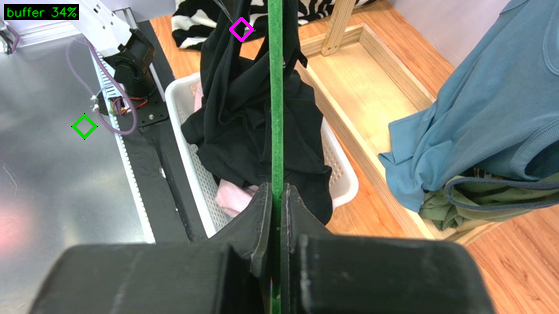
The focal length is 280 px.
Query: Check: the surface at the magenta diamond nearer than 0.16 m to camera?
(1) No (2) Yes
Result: 1
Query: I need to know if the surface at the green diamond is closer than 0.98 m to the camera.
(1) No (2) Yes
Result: 2
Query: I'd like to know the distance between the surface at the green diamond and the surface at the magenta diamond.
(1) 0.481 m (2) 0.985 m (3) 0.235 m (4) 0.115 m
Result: 1
